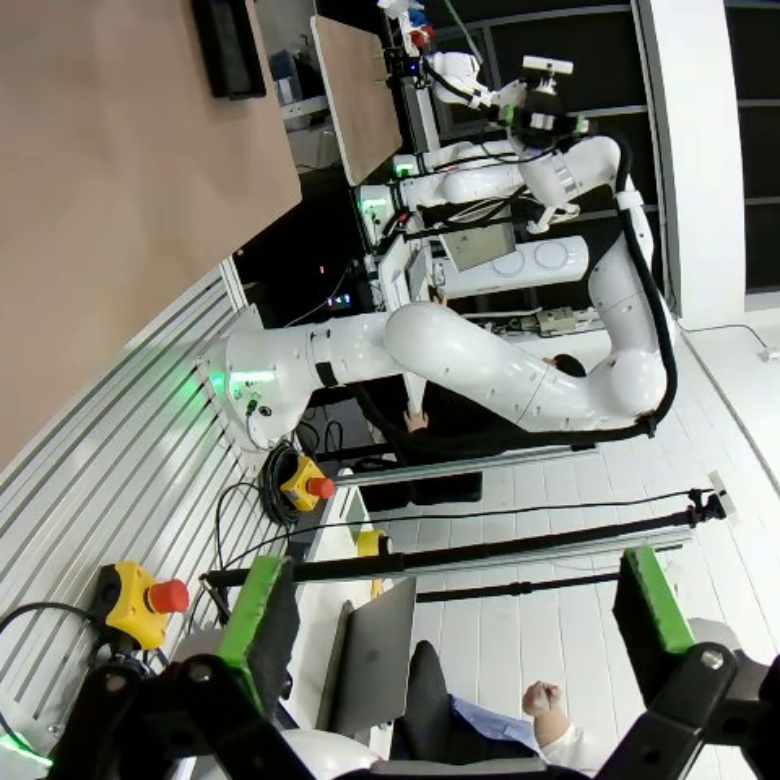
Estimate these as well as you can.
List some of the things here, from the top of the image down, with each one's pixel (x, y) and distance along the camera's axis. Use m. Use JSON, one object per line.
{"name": "black plastic tray", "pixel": [229, 51], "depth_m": 0.708}
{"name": "gray laptop", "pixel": [366, 686], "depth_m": 0.934}

